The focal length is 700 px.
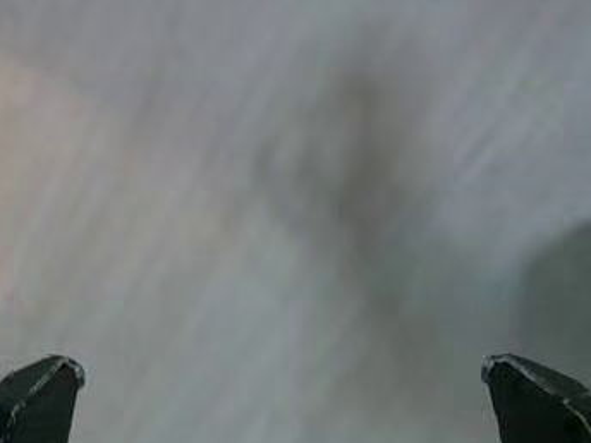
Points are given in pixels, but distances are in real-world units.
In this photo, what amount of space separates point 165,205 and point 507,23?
0.36 metres

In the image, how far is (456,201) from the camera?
623 millimetres

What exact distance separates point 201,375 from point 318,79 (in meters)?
0.31

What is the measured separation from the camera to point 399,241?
63.7 centimetres

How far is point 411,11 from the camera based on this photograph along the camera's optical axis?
0.65 m

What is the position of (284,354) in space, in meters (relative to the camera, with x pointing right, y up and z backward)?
(-0.011, -0.125, -0.657)

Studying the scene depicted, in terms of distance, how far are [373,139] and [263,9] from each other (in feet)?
0.57

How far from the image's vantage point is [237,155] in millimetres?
696

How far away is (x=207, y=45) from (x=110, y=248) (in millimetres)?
234

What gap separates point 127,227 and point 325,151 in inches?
8.94

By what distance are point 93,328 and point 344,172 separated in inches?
12.43

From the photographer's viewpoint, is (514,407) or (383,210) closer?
(514,407)

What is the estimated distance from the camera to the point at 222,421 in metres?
0.67

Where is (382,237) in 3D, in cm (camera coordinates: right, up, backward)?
(7.7, -1.5, -64.1)

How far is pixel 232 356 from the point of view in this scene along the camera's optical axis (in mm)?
675

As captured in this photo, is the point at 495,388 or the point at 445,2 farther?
the point at 445,2

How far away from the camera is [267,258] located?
0.68 m

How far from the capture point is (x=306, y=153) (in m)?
0.67

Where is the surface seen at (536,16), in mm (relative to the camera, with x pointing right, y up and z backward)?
(200, 170, -616)

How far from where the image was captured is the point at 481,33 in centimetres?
62.8
